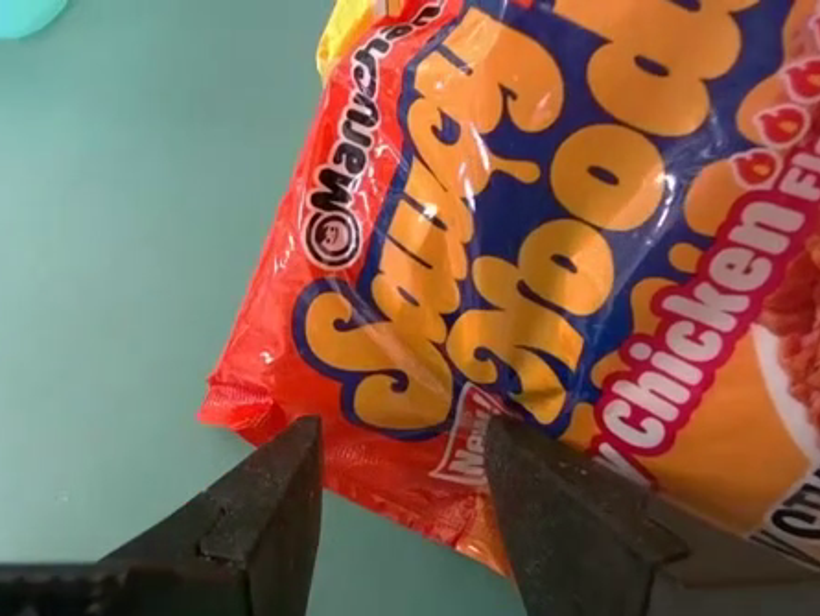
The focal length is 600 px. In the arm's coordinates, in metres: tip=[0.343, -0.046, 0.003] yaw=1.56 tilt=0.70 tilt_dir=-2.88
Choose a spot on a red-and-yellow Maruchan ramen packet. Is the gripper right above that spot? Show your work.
Red-and-yellow Maruchan ramen packet: pixel (603, 238)
Spot straight below the gripper: (408, 443)
Offset right in the image ≈ 0.032 m
Offset up in the image ≈ 0.020 m
Image right, in the arm's axes = (cos(yaw), sin(yaw)) = (cos(1.56), sin(1.56)) = (0.011, 1.000)
Image up, in the arm's axes = (-sin(yaw), cos(yaw)) = (-1.000, 0.011)
Move = offset right × image right + offset up × image up = 0.032 × (0.011, 1.000) + 0.020 × (-1.000, 0.011) = (-0.020, 0.032) m
New position = tip + move = (0.343, -0.046) + (-0.020, 0.032) = (0.323, -0.014) m
Distance to move = √((-0.020)² + 0.032²) = 0.038 m
Lined up (within 0.02 m)? 0.038 ≥ 0.02, so no
